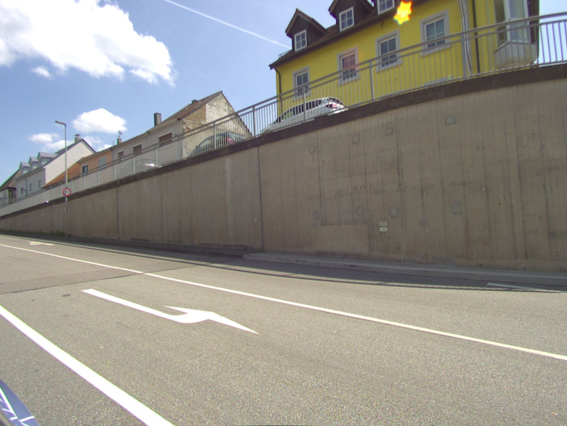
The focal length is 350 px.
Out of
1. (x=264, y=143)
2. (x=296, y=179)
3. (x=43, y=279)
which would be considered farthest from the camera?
(x=264, y=143)

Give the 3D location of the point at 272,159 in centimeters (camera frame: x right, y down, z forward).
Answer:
(-41, -187, 1279)

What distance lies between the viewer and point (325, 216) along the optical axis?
11346 millimetres

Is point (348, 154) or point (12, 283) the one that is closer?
point (12, 283)

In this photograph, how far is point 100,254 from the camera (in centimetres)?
1507

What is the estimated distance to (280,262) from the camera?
36.4 ft

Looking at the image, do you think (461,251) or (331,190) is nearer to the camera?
(461,251)

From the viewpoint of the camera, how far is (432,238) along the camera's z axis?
30.7 ft

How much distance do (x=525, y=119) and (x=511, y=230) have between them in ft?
8.62

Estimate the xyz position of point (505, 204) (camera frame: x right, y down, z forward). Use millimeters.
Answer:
(5426, -195, 8704)

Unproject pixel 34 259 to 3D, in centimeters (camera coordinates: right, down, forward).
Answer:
(-975, 175, 1370)

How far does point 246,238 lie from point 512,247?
8.54m

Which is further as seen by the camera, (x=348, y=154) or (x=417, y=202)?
(x=348, y=154)

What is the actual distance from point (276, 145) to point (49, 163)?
53.3 meters

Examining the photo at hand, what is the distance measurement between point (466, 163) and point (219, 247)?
954 cm

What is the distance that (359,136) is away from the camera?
10.6 meters

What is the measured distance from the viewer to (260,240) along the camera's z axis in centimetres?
1309

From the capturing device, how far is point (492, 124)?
29.1 feet

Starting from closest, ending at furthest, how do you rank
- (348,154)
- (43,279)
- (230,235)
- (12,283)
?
(12,283)
(43,279)
(348,154)
(230,235)

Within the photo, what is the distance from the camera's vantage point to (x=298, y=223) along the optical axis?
12.0 metres

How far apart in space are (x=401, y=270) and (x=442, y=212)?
6.40 feet

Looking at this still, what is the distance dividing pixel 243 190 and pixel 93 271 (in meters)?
5.85

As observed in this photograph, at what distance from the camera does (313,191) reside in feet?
38.1
